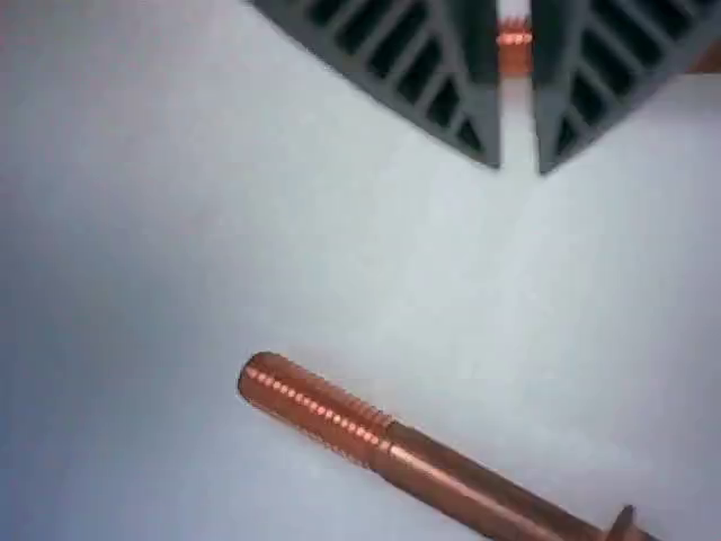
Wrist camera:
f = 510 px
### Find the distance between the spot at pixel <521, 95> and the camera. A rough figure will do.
About 0.19 m

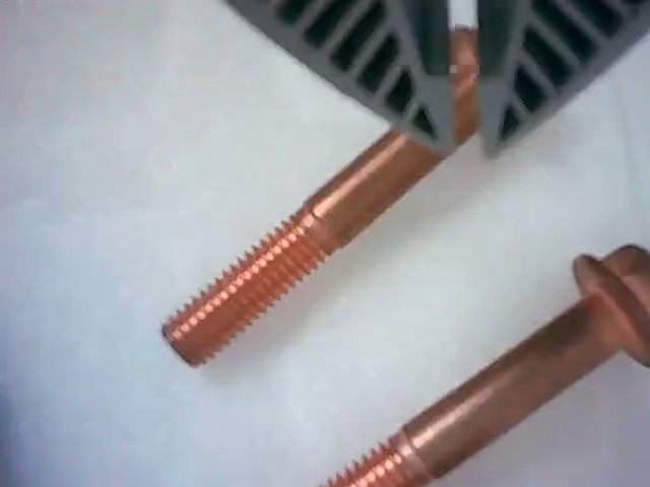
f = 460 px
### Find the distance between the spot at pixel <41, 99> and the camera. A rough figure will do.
About 0.15 m

